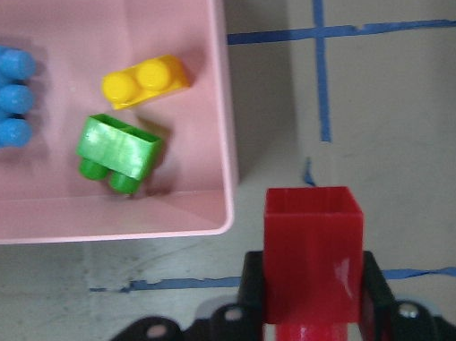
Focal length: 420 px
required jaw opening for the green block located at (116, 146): 7 centimetres
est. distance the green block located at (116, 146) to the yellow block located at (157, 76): 8 centimetres
